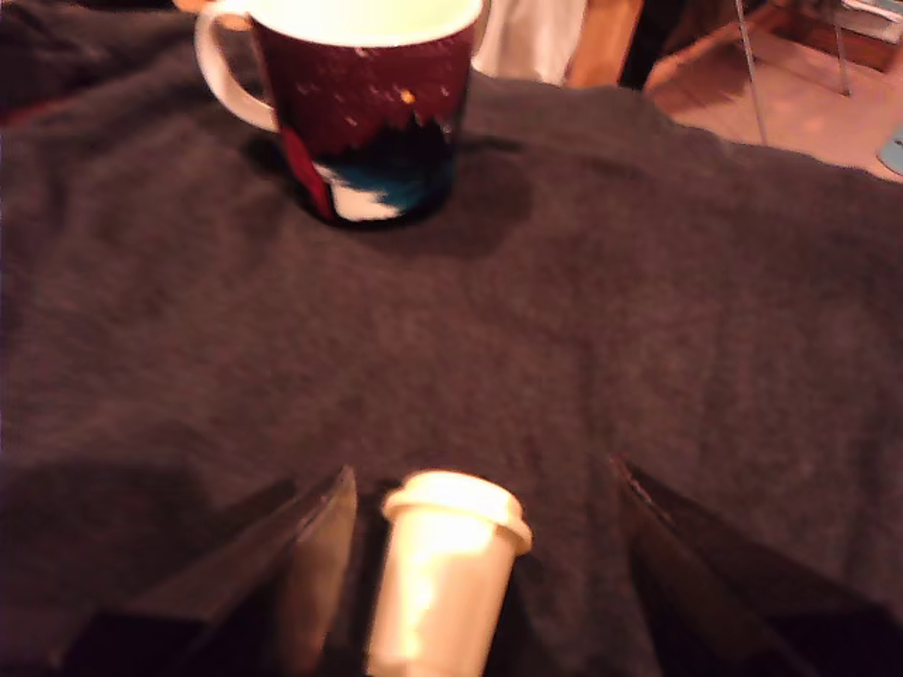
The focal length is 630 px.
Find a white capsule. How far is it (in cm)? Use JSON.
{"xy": [440, 578], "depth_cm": 14.1}
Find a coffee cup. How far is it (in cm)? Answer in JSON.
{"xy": [366, 120], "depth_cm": 22.0}
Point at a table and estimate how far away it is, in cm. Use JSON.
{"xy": [677, 325], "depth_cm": 22.9}
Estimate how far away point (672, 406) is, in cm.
20.5
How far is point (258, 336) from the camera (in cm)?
21.3
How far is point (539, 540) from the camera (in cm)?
17.3
